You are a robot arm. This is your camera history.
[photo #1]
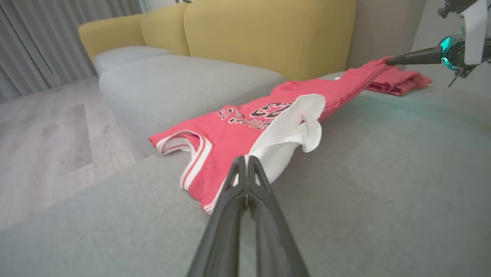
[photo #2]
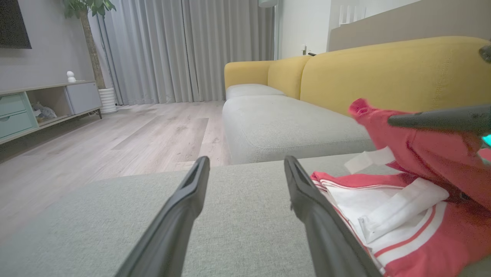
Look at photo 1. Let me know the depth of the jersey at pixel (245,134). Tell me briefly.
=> Around 28.6 cm.
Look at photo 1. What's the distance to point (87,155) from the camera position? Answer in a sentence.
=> Its depth is about 102.7 cm.
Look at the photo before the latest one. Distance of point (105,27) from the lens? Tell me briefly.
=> Approximately 202.7 cm.
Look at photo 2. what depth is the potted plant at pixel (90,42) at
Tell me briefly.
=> Close to 248.8 cm.
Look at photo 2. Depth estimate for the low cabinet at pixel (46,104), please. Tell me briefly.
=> Looks like 190.9 cm.
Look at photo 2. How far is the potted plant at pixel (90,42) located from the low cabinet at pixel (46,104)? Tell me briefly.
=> Approximately 114.6 cm.
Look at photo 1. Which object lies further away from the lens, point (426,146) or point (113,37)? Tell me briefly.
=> Looks like point (113,37).
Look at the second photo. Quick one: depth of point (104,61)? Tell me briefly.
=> Approximately 310.3 cm.
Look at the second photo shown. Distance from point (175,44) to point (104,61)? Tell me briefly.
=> Roughly 124.4 cm.
